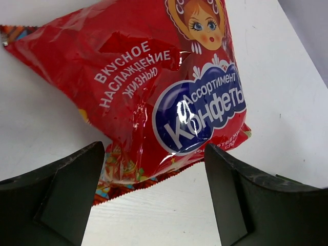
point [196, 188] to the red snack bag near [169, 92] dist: 8 inches.
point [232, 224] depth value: 4 inches.
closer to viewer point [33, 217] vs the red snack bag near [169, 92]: Point [33, 217].
